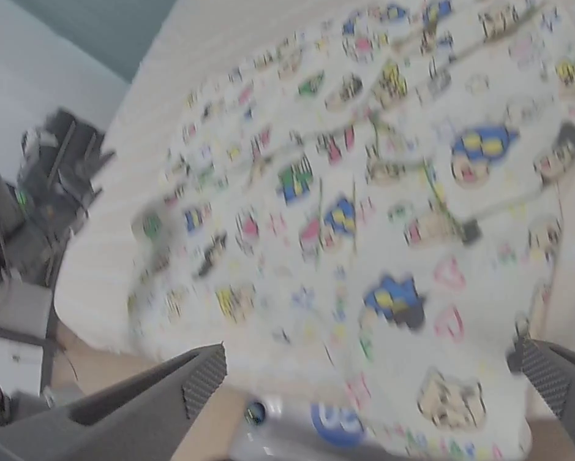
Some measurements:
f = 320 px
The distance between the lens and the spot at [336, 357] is 24.1 centimetres.
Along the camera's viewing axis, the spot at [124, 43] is 200.6 centimetres out.
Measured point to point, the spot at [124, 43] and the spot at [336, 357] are 257.9 centimetres apart.
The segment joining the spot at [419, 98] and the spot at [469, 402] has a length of 26.4 centimetres.
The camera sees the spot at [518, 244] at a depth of 16.9 centimetres.
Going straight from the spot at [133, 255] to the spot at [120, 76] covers 245.3 centimetres.
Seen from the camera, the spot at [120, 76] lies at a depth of 235.0 centimetres.
